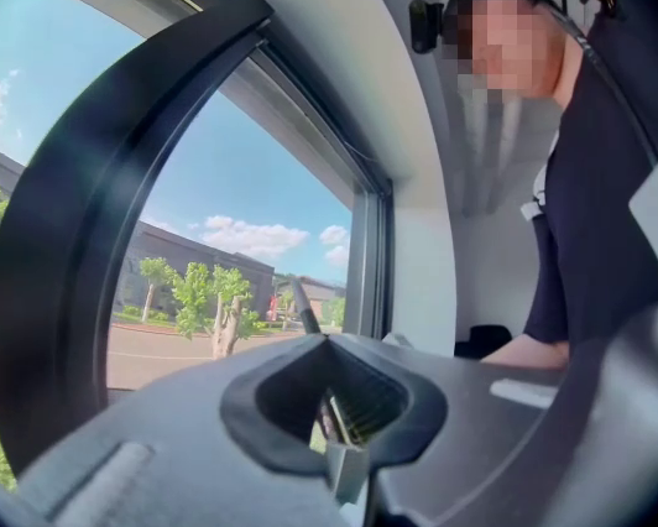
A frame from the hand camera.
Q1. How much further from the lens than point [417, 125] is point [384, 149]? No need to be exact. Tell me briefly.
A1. Just about 14 cm.

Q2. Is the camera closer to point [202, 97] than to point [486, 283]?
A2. yes

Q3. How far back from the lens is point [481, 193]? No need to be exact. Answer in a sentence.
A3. I'd estimate 115 cm.

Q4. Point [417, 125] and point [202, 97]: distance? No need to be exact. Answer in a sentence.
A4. It's about 70 cm.

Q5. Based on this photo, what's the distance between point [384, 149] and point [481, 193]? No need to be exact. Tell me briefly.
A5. About 103 cm, straight-line.

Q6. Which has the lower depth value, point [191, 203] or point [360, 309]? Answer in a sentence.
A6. I'd say point [191, 203].

